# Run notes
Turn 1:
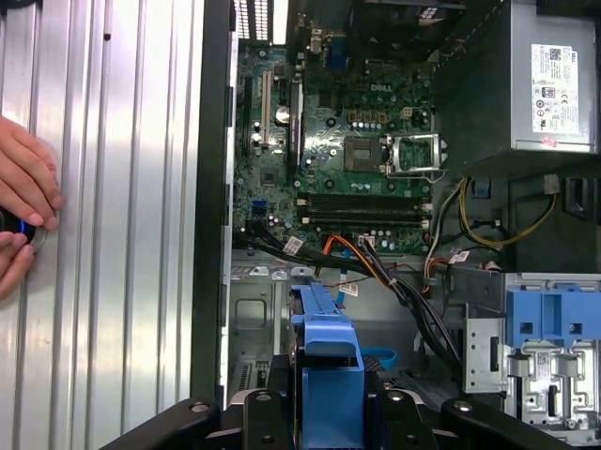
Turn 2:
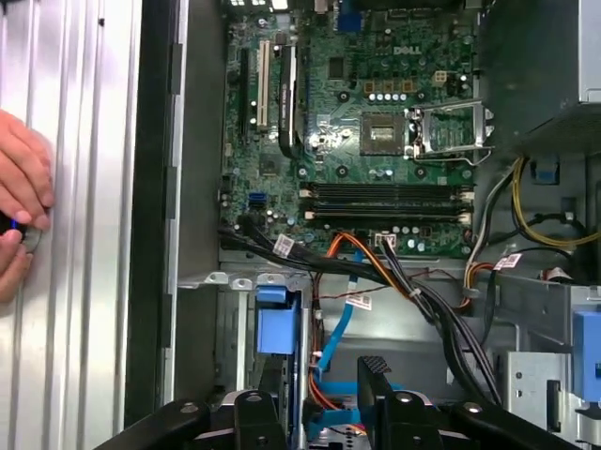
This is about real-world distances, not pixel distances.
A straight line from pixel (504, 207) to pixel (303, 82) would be 22.5 cm long.
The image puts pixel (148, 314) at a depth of 21.5 cm.
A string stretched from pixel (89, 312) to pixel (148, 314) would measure 24.2 cm.
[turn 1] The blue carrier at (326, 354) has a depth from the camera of 12.2 cm.
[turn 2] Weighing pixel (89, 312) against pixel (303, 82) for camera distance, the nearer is pixel (303, 82).
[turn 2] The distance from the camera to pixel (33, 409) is 40.6 cm.
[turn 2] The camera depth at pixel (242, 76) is 37.2 cm.
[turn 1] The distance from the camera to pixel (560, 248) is 37.5 cm.
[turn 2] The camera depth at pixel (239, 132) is 37.3 cm.
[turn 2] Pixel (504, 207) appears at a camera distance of 35.6 cm.
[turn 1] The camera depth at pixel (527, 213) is 43.3 cm.
